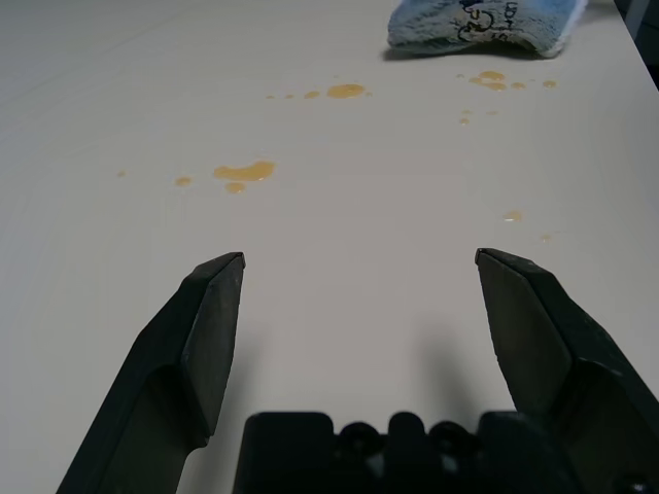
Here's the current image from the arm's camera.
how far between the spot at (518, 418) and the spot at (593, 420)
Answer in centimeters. Approximately 2.9 cm
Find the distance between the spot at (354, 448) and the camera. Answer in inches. Approximately 2.5 in
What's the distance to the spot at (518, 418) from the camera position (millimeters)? Approximately 62 mm
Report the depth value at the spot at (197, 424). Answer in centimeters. Approximately 8.4 cm
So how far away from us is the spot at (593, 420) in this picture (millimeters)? Approximately 78 mm
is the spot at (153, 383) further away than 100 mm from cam No
